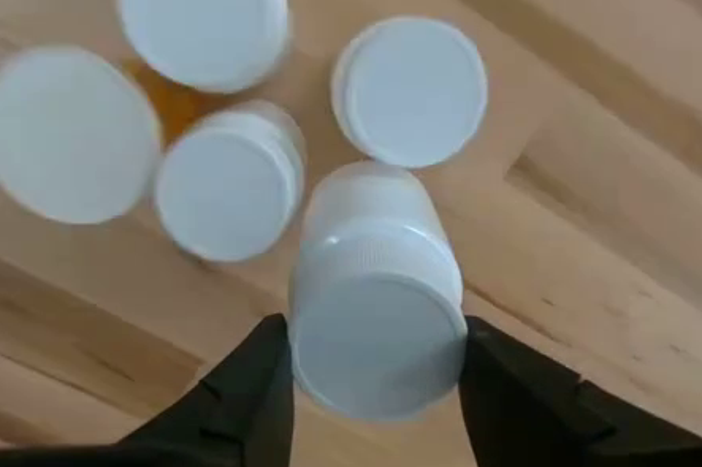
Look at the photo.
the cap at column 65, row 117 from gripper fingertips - 4 in.
